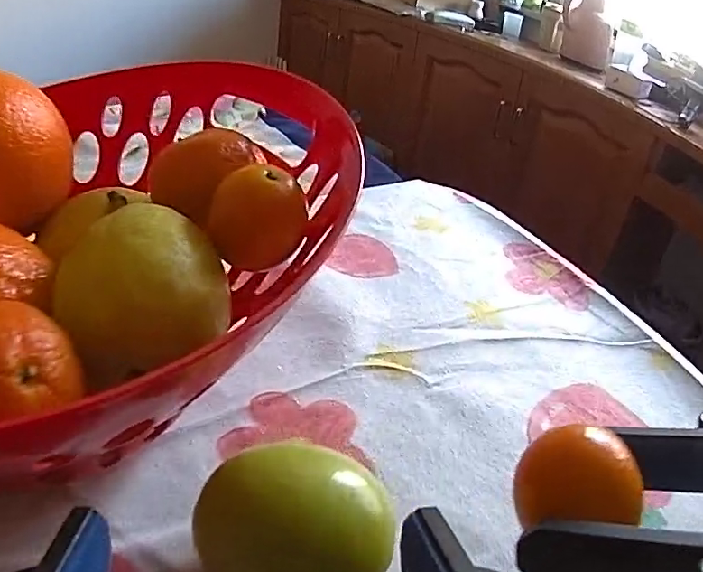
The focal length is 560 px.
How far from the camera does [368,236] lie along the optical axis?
336 mm

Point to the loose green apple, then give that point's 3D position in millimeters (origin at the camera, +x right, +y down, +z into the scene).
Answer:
(294, 529), at (-13, 58, 123)

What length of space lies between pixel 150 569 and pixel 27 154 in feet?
0.525

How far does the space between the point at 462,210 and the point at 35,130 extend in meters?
0.284

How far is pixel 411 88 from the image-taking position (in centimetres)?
165.9

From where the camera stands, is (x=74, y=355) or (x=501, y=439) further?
(x=501, y=439)

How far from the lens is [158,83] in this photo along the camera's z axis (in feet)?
0.826

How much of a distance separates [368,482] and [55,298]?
0.348 ft

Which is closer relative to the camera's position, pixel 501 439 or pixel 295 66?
pixel 501 439

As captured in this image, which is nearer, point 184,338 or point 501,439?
point 184,338

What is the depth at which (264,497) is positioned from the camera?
128mm

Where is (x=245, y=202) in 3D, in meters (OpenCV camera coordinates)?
(-0.032, -0.026, 0.168)

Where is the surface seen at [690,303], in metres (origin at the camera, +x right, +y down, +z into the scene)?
(1.007, 0.007, 1.416)

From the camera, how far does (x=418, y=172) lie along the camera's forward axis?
1.750 m

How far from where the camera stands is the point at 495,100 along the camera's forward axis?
4.663 feet

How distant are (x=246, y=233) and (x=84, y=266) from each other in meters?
0.051

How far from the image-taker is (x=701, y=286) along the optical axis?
137.5 cm

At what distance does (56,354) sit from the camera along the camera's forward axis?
12.3 centimetres
